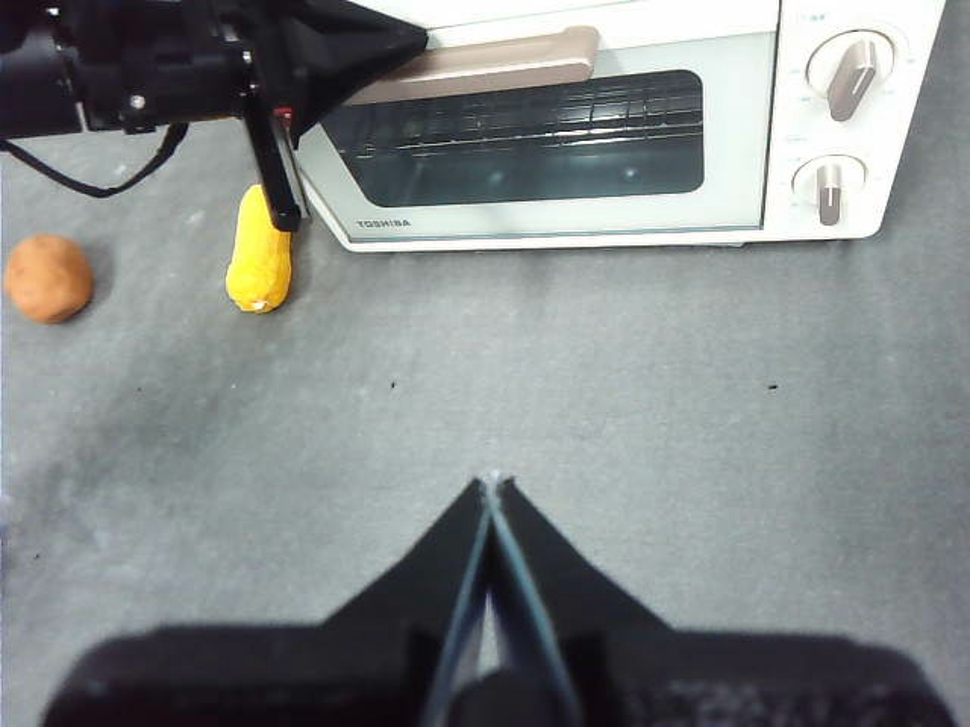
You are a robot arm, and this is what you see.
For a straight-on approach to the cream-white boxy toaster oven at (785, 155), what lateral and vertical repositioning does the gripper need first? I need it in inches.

About 6.2in to the right and 1.7in up.

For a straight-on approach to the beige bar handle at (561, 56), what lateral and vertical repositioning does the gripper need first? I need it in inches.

About 1.2in to the right and 3.5in up.

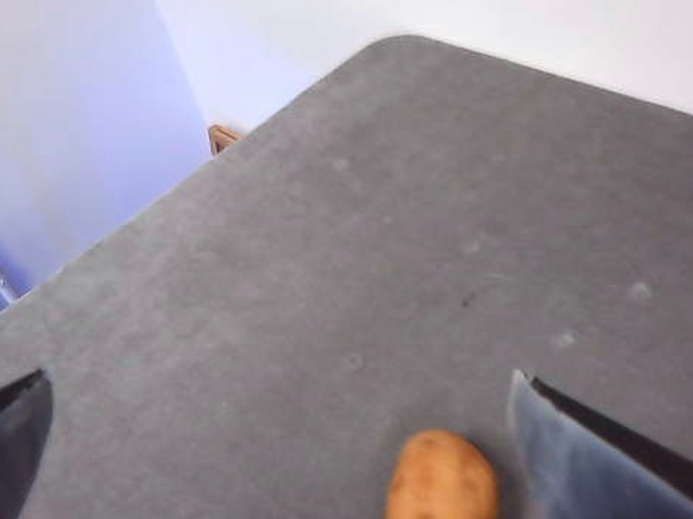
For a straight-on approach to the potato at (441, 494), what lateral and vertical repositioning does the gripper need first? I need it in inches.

About 3.3in to the right and 7.4in down.

